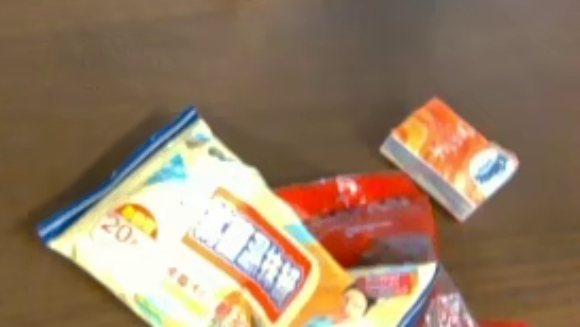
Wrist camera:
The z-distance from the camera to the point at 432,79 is 562 millimetres.
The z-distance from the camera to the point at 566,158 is 542 millimetres.
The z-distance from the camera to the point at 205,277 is 390 millimetres.
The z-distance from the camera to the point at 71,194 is 449 millimetres.
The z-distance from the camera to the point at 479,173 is 465 millimetres.
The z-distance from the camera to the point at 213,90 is 520 millimetres.
